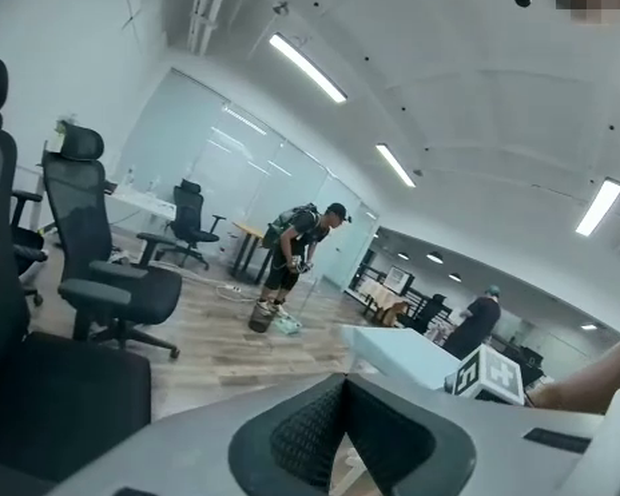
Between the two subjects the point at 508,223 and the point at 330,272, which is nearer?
the point at 508,223

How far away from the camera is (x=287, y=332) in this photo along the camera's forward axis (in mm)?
2044

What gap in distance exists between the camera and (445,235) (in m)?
3.901

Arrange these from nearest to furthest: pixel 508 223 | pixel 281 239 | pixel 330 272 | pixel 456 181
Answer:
pixel 281 239 → pixel 508 223 → pixel 456 181 → pixel 330 272

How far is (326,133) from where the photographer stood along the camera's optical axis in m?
3.732

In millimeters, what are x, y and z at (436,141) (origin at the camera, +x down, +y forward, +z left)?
(-2108, 3216, -2285)

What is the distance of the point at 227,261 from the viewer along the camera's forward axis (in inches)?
133.83

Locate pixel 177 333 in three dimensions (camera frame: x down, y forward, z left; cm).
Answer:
(58.0, 127.6, 97.9)

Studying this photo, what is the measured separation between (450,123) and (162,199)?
453.5cm

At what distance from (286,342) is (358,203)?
149.53 inches

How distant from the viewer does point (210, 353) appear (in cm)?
125.1

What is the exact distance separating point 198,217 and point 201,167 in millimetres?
746

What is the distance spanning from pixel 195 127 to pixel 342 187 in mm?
2956

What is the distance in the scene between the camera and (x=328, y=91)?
7.894 feet

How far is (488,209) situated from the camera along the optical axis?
327.2 cm

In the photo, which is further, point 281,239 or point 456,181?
point 456,181

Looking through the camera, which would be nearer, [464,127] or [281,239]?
[281,239]

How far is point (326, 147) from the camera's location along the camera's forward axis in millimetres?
3847

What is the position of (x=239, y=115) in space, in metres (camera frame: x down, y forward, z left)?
(-2.057, 2.906, 1.117)

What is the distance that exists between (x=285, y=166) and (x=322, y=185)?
0.889 meters

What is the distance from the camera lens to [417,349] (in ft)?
2.949

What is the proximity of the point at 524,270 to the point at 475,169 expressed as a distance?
2.172 m

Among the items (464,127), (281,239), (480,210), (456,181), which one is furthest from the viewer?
(456,181)
